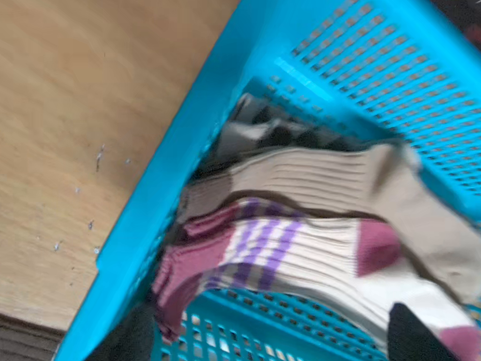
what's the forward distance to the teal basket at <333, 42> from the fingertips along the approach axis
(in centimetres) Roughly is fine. 18 centimetres
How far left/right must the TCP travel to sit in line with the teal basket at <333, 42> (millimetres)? 58 millimetres to the right
